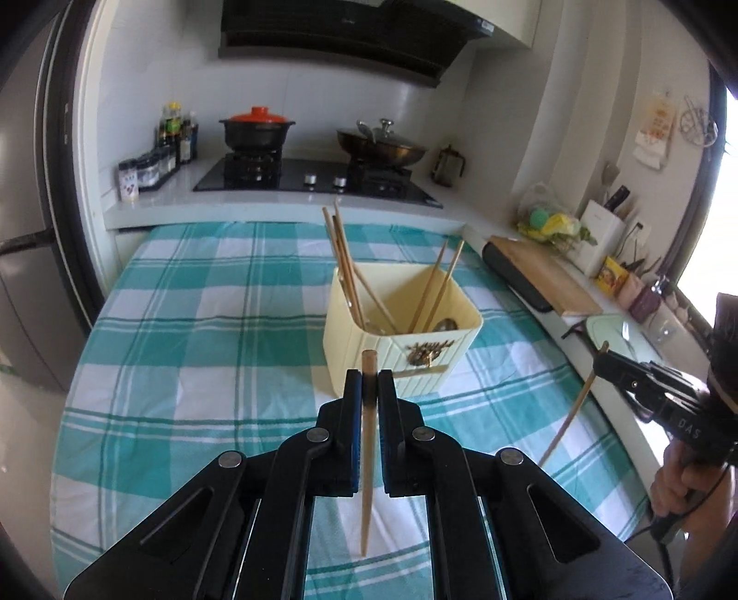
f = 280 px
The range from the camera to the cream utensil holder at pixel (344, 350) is 30 cm.
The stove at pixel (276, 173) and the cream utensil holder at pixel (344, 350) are 72 cm apart.
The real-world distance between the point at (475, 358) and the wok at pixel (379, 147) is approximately 66 cm.
